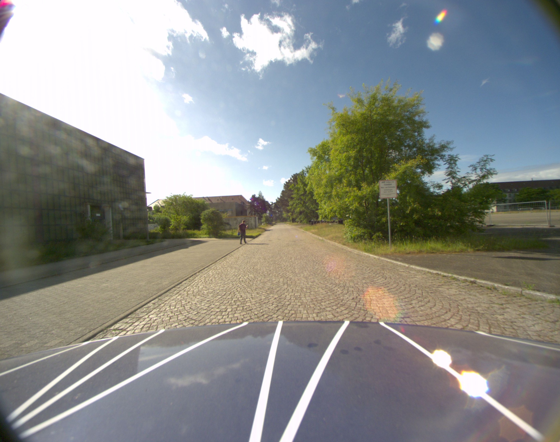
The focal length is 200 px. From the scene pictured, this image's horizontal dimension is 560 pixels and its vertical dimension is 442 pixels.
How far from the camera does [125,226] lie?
22.1m

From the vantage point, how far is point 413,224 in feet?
29.3

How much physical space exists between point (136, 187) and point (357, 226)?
25.7m

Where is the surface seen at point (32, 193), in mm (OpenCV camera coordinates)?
(-17630, -2112, 13930)

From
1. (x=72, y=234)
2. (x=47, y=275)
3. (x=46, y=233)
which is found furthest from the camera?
(x=72, y=234)

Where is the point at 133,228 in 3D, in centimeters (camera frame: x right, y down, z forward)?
(-1743, 66, 2328)

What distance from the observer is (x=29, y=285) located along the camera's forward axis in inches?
227

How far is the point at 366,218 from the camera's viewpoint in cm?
1110

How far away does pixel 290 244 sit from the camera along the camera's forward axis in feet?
46.3

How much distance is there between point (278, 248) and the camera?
12165 mm

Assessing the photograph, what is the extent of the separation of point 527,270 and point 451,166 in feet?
19.3

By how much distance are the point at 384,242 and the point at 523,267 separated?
15.1ft

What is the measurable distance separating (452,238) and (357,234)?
14.8ft

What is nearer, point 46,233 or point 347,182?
point 347,182

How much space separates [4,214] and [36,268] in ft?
28.2

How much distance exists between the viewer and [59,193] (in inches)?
615

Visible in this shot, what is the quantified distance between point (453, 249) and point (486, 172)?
443 centimetres

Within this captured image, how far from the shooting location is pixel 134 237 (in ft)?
66.1

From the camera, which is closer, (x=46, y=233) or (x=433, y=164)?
(x=433, y=164)

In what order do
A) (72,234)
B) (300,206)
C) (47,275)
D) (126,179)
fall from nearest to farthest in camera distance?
(47,275) < (72,234) < (126,179) < (300,206)

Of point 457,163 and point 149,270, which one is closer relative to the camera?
point 149,270

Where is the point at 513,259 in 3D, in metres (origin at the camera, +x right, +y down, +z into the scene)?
(7.71, 1.22, 6.51)

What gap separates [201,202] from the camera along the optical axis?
35.9 meters
